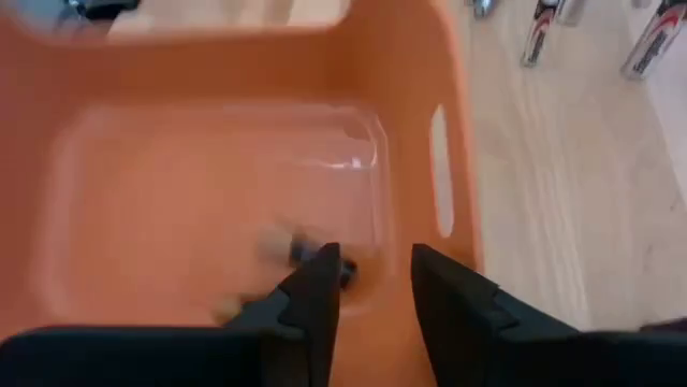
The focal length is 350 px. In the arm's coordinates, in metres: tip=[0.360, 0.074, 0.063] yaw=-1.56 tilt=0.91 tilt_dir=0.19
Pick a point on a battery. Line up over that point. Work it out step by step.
Battery: at (661, 30)
Going straight down, the gripper lands at: (399, 304)
Error right in the image ≈ 0.142 m
Error up in the image ≈ 0.119 m
Image right, in the arm's axes = (cos(yaw), sin(yaw)) = (cos(-1.56), sin(-1.56)) = (0.011, -1.000)
Image up, in the arm's axes = (-sin(yaw), cos(yaw)) = (1.000, 0.011)
Move = error right × image right + error up × image up = 0.142 × (0.011, -1.000) + 0.119 × (1.000, 0.011) = (0.121, -0.141) m
New position = tip + move = (0.360, 0.074) + (0.121, -0.141) = (0.481, -0.067) m
Distance to move = √(0.121² + (-0.141)²) = 0.186 m
Lined up before the move (within 0.02 m)? 0.186 ≥ 0.02, so no
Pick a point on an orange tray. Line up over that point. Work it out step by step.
Orange tray: at (183, 139)
Going straight down, the gripper lands at: (399, 304)
Error right in the image ≈ -0.120 m
Error up in the image ≈ 0.096 m
Image right, in the arm's axes = (cos(yaw), sin(yaw)) = (cos(-1.56), sin(-1.56)) = (0.011, -1.000)
Image up, in the arm's axes = (-sin(yaw), cos(yaw)) = (1.000, 0.011)
Move = error right × image right + error up × image up = -0.120 × (0.011, -1.000) + 0.096 × (1.000, 0.011) = (0.095, 0.121) m
New position = tip + move = (0.360, 0.074) + (0.095, 0.121) = (0.455, 0.195) m
Distance to move = √(0.095² + 0.121²) = 0.154 m
Lined up before the move (within 0.02 m)? 0.154 ≥ 0.02, so no
